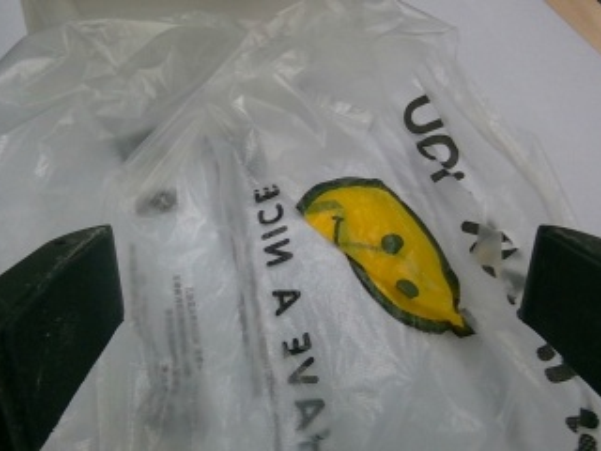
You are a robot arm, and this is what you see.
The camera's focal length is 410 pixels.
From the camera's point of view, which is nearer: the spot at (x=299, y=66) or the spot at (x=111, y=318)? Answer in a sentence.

The spot at (x=111, y=318) is closer.

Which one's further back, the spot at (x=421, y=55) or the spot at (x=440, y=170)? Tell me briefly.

The spot at (x=440, y=170).

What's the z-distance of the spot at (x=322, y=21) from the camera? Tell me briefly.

About 223 mm from the camera.

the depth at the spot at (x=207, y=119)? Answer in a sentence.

The depth is 222 mm.

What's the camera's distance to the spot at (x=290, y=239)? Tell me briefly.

215 mm, roughly.

